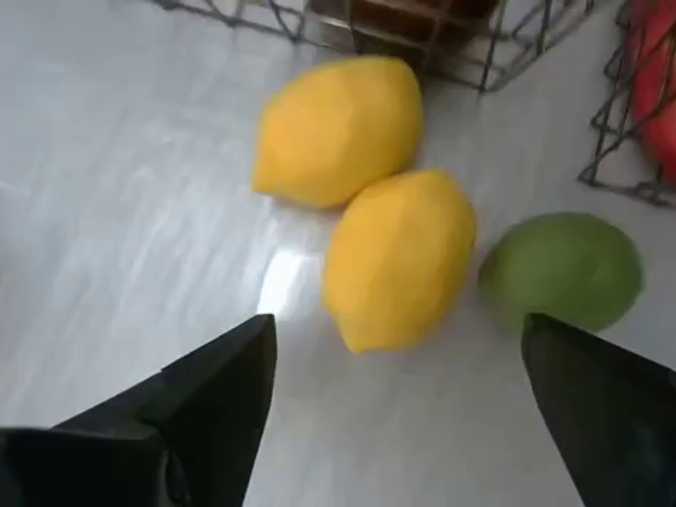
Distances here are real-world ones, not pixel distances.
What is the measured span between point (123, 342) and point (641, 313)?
0.222m

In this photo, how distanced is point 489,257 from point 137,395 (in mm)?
136

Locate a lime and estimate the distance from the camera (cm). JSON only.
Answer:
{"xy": [561, 271], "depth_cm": 15.1}

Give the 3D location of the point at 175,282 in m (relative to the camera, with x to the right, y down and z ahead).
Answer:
(-0.069, 0.012, 0.196)

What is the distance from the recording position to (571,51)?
0.205 meters

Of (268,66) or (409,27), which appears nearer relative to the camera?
(409,27)

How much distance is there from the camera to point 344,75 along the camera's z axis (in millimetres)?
158

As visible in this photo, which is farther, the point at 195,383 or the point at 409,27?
the point at 409,27

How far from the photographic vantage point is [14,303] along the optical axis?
0.196 m

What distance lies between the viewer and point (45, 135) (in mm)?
205

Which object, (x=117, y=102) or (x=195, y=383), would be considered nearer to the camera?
(x=195, y=383)

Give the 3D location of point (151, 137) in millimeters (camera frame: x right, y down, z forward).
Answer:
(-82, -51, 204)

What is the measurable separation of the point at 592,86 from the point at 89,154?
0.227m

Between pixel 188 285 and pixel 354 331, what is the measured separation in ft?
0.258

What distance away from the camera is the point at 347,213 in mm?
162

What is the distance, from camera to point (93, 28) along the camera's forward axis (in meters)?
0.210

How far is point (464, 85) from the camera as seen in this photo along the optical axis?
0.669 feet

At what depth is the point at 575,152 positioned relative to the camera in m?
0.199
